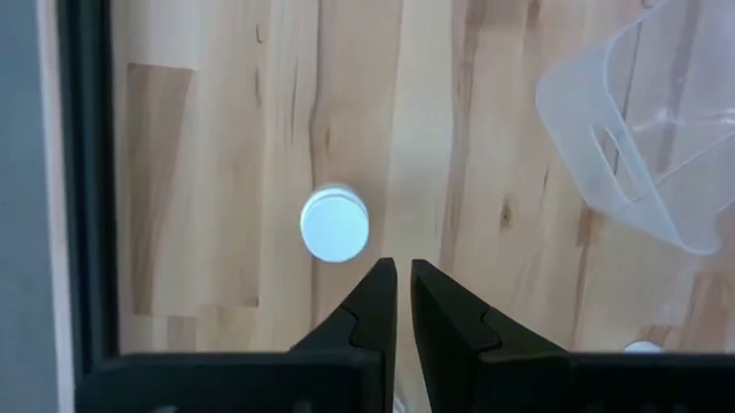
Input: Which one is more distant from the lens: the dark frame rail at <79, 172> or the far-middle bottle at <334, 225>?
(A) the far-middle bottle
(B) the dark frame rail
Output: B
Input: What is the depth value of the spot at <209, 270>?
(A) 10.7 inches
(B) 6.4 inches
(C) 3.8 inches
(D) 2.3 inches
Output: A
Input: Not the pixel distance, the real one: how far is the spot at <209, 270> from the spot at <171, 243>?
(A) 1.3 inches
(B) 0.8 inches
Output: A
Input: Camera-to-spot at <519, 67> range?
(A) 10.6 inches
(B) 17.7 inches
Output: A
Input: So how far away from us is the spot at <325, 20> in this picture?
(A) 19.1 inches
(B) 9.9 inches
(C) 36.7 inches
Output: B
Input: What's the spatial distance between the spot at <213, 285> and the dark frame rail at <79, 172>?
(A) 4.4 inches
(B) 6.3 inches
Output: A
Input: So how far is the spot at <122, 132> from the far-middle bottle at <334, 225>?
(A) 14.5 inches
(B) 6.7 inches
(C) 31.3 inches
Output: B
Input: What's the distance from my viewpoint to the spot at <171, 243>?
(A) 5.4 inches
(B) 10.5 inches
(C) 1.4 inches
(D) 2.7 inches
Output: B
